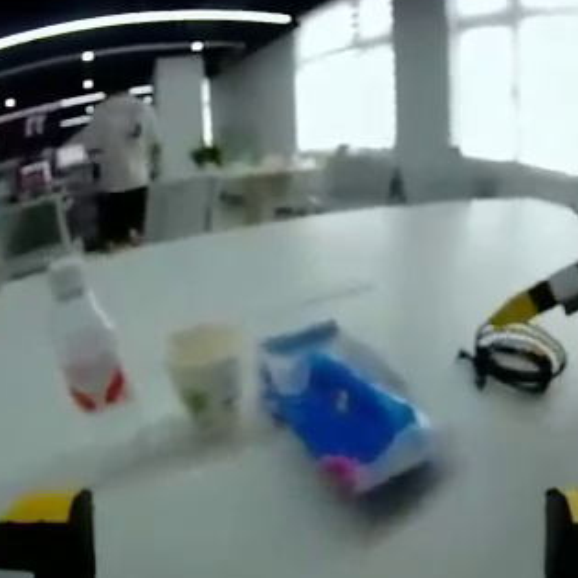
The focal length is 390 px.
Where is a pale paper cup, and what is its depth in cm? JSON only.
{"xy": [204, 349], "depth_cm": 33.6}
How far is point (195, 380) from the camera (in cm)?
29.2
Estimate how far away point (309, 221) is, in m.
1.128
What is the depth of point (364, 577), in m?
0.205
